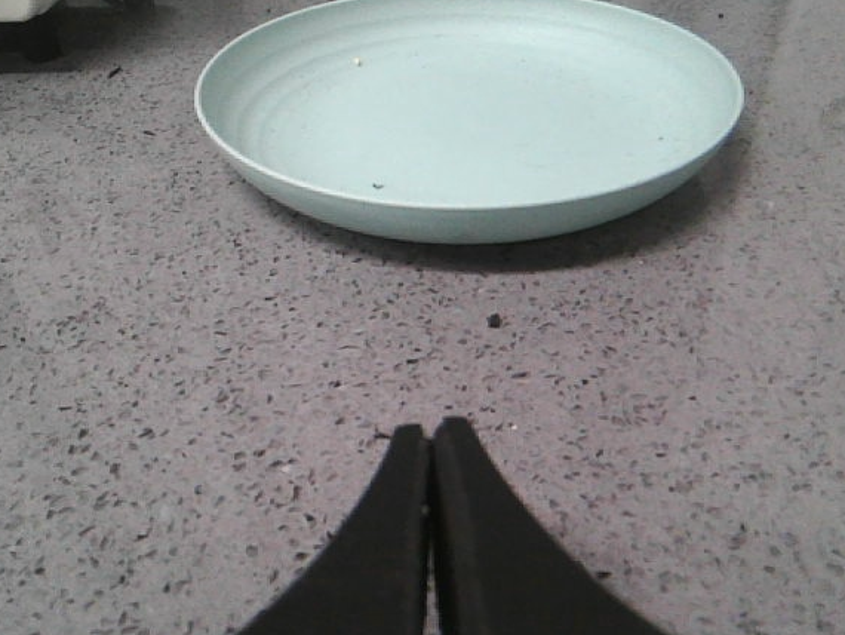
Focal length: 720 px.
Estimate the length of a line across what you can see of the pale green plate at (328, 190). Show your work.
Physical size: about 18.2 cm
Opposite edges: (196, 116), (740, 116)
Size in the image = 740 - 196 = 544 px
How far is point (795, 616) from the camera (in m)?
0.14
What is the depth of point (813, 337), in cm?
19.9
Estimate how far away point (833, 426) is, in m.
0.17
